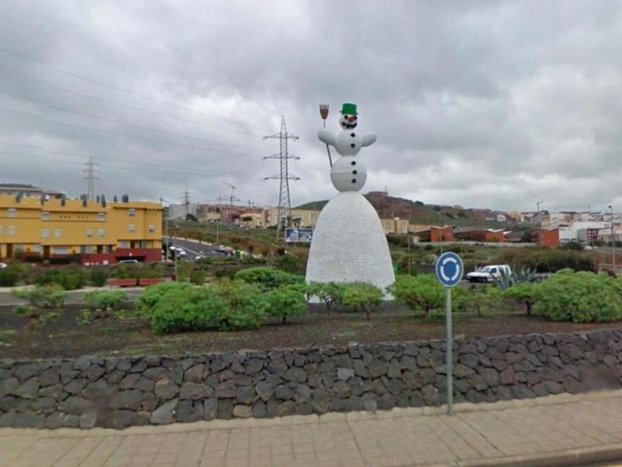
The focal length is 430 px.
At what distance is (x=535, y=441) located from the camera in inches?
173

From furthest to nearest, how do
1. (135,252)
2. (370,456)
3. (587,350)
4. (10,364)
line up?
1. (135,252)
2. (587,350)
3. (10,364)
4. (370,456)

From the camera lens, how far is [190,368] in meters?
4.89

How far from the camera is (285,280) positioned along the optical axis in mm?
12601

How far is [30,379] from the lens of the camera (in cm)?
469

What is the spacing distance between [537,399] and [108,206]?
50.3 metres

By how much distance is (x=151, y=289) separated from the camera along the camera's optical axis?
9.31 meters

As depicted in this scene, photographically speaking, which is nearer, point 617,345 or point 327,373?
point 327,373

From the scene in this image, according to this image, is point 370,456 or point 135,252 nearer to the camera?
point 370,456

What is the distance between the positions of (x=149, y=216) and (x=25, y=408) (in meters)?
49.3

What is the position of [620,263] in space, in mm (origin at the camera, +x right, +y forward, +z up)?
(26510, 38362, -2619)

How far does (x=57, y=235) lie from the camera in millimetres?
45545

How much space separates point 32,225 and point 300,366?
49022mm

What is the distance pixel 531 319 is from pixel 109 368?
7740 millimetres

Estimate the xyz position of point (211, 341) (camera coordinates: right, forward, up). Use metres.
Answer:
(-1.57, 6.59, -1.68)

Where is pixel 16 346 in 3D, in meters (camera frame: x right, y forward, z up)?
(-4.75, 6.64, -1.83)

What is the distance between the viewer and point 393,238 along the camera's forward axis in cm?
5952

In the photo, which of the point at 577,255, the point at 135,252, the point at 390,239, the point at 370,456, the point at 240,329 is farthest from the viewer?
the point at 390,239

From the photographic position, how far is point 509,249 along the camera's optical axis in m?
44.6

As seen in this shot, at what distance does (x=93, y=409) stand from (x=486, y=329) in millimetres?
6197

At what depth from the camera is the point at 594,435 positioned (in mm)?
4546

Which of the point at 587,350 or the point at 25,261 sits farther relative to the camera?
the point at 25,261

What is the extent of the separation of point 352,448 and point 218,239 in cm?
6853
